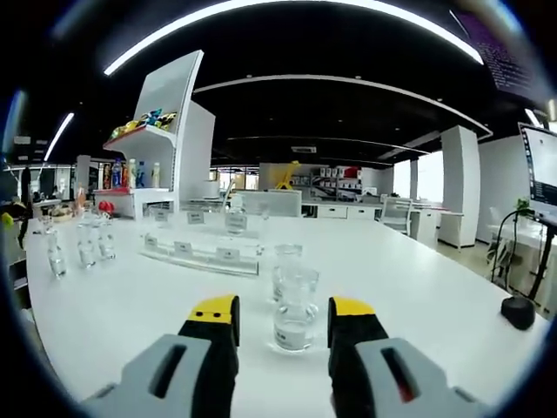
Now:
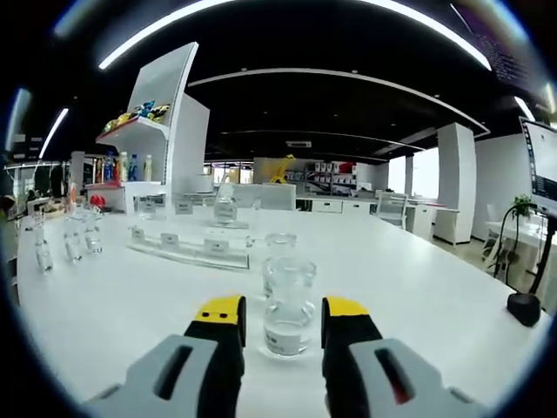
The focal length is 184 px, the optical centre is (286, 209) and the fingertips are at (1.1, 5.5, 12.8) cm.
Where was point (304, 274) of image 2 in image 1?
[309, 281]
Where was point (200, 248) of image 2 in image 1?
[213, 256]
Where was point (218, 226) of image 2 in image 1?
[230, 235]
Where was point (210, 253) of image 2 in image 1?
[222, 261]
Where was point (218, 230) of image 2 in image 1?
[229, 239]
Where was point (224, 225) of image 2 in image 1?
[234, 235]
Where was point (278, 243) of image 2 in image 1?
[287, 252]
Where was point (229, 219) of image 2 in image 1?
[239, 228]
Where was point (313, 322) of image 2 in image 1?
[316, 322]
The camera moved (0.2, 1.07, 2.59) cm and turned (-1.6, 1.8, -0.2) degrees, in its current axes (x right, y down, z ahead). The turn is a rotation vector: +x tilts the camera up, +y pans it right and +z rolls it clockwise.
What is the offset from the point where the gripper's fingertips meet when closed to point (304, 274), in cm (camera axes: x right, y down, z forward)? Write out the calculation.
In image 1: (309, 281)
Lens distortion: small
Without the rotation = (309, 281) rotated by (1.6, -1.8, 0.2) degrees = (303, 275)
Shift in x = 303 - 304 = -1 px, too small to triangulate
Depth by eye ≈ 12.8 cm
Right of the camera ≈ 1.4 cm
Down from the camera ≈ 4.8 cm
Offset = (right, down, depth) - fingertips = (1.4, 4.8, 12.8) - (1.1, 5.5, 12.8) = (0.3, -0.7, 0.0) cm
Between the fingers? yes
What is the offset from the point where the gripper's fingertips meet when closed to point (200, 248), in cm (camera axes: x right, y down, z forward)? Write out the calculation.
In image 1: (213, 256)
Lens distortion: small
Without the rotation = (213, 256) rotated by (1.6, -1.8, 0.2) degrees = (207, 251)
Shift in x = 207 - 200 = 7 px, too small to triangulate
Depth by eye ≈ 31.6 cm
Right of the camera ≈ -16.2 cm
Down from the camera ≈ 7.4 cm
Offset = (right, down, depth) - fingertips = (-16.2, 7.4, 31.6) - (1.1, 5.5, 12.8) = (-17.3, 1.9, 18.8) cm
Between the fingers? no
